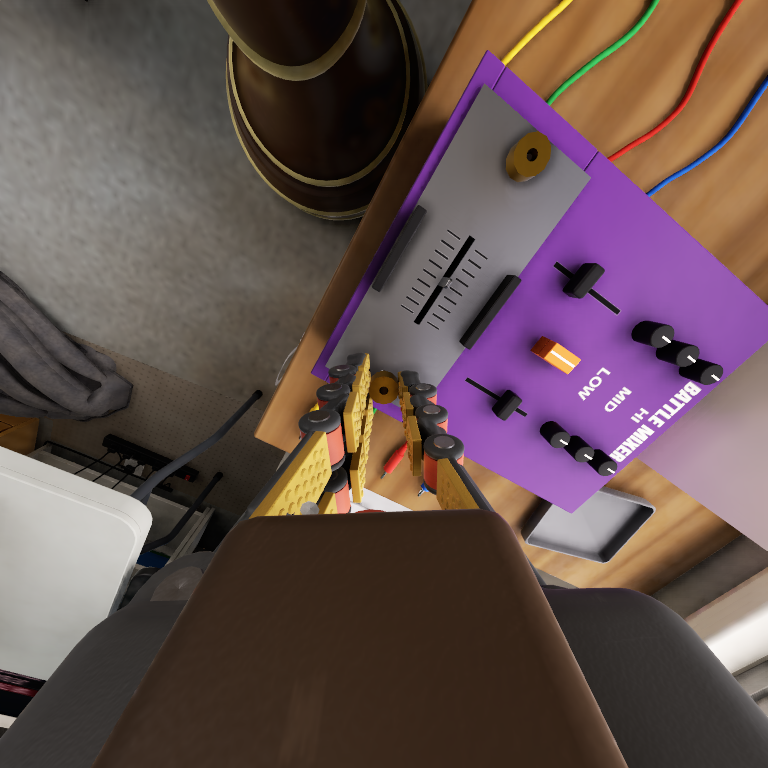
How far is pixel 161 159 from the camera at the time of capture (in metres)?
0.934

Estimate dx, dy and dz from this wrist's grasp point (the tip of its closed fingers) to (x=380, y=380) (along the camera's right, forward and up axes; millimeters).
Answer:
(-2, 6, 10)

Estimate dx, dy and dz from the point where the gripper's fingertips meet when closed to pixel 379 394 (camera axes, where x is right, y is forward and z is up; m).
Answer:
(-0.003, 0.010, 0.002)

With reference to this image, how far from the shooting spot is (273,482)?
0.074 m

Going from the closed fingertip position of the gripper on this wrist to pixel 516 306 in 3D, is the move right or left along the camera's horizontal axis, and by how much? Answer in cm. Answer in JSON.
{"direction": "right", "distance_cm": 8.7}

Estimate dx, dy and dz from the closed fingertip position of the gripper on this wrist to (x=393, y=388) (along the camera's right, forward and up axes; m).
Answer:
(0.005, 0.008, 0.005)

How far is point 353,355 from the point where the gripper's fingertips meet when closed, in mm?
31

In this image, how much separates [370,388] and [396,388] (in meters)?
0.016

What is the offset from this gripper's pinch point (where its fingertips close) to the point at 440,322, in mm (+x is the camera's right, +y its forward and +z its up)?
(37, 22, 49)

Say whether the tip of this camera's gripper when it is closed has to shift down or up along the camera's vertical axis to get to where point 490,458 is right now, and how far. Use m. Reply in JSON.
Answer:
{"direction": "down", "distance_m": 0.053}

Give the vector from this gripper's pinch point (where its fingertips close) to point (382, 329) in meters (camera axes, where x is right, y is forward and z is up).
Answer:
(-0.001, 0.024, 0.044)

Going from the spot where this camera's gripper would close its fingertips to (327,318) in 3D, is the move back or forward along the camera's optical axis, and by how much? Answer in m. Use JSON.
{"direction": "forward", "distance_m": 0.092}

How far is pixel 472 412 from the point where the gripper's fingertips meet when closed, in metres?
0.085

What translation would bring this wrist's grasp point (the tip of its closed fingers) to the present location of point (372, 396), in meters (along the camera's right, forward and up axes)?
(-0.008, 0.010, 0.000)

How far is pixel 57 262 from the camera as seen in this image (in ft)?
3.444

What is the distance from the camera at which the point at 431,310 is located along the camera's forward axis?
0.188m

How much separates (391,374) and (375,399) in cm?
1.9

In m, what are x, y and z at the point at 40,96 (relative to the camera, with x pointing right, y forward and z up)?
(-1.040, 0.873, 0.871)

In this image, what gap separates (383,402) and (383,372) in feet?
0.062

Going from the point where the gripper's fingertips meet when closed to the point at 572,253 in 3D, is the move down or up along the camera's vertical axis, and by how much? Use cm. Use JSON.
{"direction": "up", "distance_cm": 8.8}
